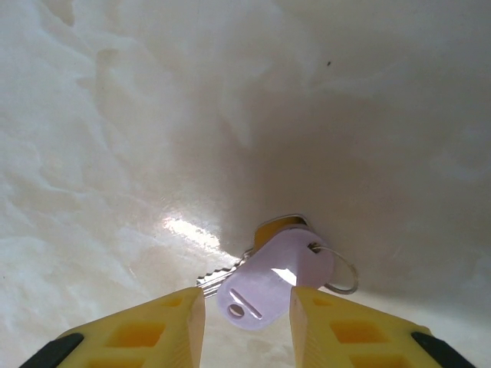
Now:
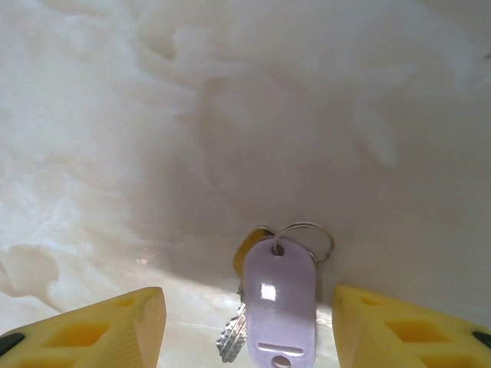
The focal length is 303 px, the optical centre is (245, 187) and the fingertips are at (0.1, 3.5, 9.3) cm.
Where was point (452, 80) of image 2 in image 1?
[300, 79]
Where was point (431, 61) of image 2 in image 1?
[284, 60]
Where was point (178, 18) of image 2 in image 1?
out of view
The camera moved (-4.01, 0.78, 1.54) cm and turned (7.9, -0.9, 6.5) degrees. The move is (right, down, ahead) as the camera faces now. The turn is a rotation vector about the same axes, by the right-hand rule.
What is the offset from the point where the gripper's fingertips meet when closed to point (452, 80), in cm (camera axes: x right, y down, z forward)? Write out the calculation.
Match in image 1: (300, 79)
Lens distortion: small
With the camera's turn undone = (300, 79) rotated by (-7.9, 0.9, -6.5) degrees = (293, 118)
Parallax in x = 293 - 452 = -159 px
Pixels from centre = 293 - 245 = 48 px
Depth = (focal length * move right - pixels from centre * move ahead) / parallax = (303 * (-4.01) - 48 * 1.54) / (-159) = (-1215.03 - 73.92) / (-159) = -1288.95 / (-159) = 8.1 cm
Right of the camera = (x - centre x) * depth / focal length = (452 - 245) * 8.1 / 303 = 5.5 cm
Down from the camera = (y - centre y) * depth / focal length = (80 - 187) * 8.1 / 303 = -2.9 cm
Offset = (right, down, depth) - fingertips = (5.5, -2.9, 8.1) - (0.1, 3.5, 9.3) = (5.4, -6.4, -1.2) cm
Is that point where the fingertips would close? no
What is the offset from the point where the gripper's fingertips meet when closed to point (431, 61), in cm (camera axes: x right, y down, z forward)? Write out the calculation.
Match in image 1: (284, 60)
Lens distortion: small
With the camera's turn undone = (284, 60) rotated by (-7.9, 0.9, -6.5) degrees = (275, 103)
Parallax in x = 275 - 431 = -156 px
Pixels from centre = 275 - 245 = 30 px
Depth = (focal length * move right - pixels from centre * move ahead) / parallax = (303 * (-4.01) - 30 * 1.54) / (-156) = (-1215.03 - 46.2) / (-156) = -1261.23 / (-156) = 8.1 cm
Right of the camera = (x - centre x) * depth / focal length = (431 - 245) * 8.1 / 303 = 5.0 cm
Down from the camera = (y - centre y) * depth / focal length = (61 - 187) * 8.1 / 303 = -3.4 cm
Offset = (right, down, depth) - fingertips = (5.0, -3.4, 8.1) - (0.1, 3.5, 9.3) = (4.9, -6.9, -1.2) cm
Is that point where the fingertips would close? no
